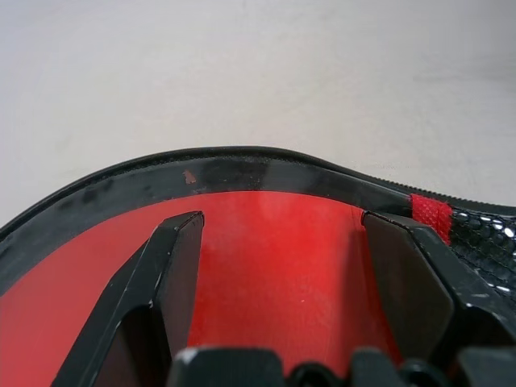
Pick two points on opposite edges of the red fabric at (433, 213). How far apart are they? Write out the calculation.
Physical size ≈ 1.4 cm
Edge pixels: (411, 197), (450, 226)
Size in the image = √((450 - 411)² + (226 - 197)²) = 49 px
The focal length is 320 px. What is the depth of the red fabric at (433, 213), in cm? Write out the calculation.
Depth = focal length · physical size / size in the image = 320 · 1.4 / 49 = 9.1 cm
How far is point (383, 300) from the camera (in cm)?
9.0
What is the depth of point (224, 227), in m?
0.12
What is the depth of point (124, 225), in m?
0.12
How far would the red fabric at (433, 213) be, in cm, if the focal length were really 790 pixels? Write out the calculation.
Depth = focal length · physical size / size in the image = 790 · 1.4 / 49 = 22.6 cm
